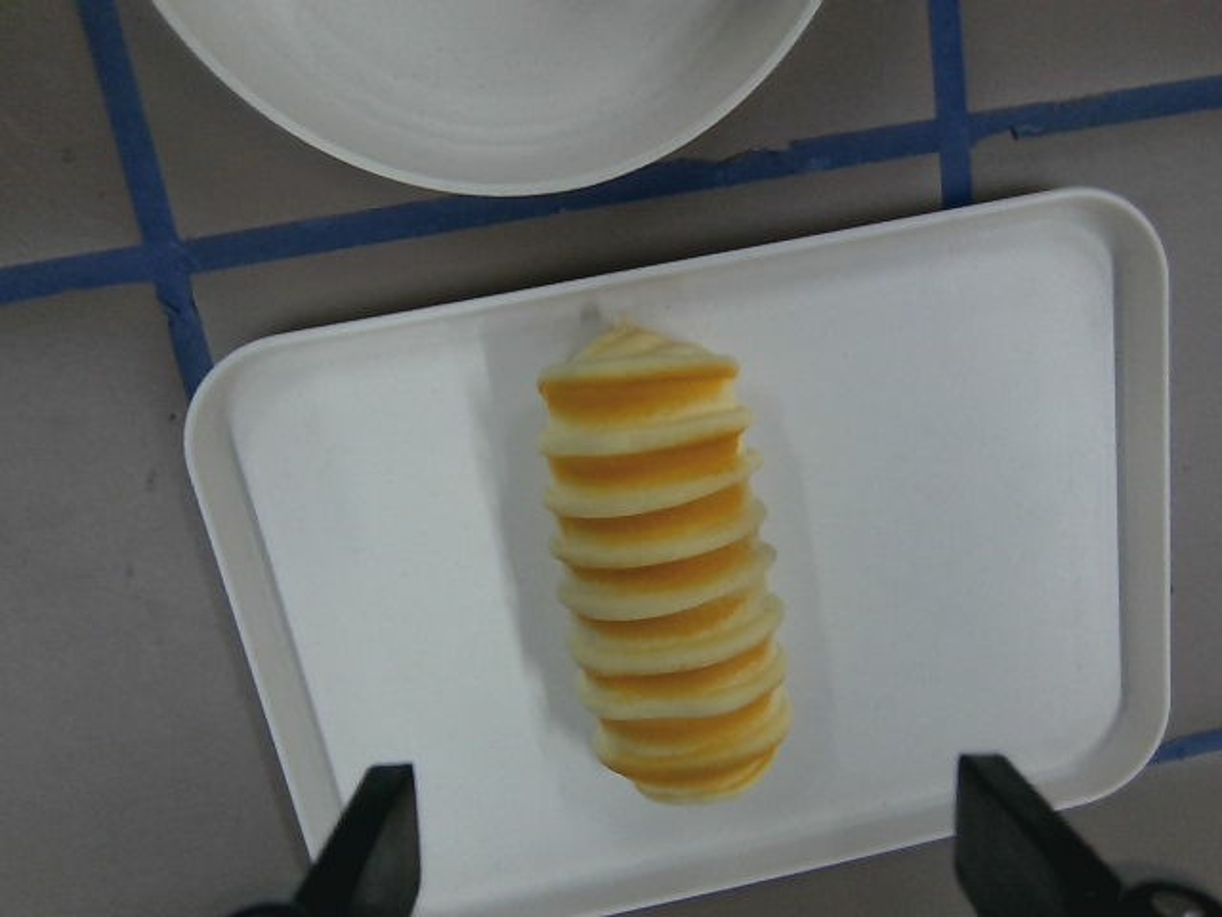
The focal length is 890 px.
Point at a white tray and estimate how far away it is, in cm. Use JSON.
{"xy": [953, 478], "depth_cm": 29.9}
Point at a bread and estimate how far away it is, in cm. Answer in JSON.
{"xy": [659, 591], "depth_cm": 25.4}
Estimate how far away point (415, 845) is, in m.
0.146
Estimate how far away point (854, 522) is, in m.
0.300
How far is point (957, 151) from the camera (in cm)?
27.3
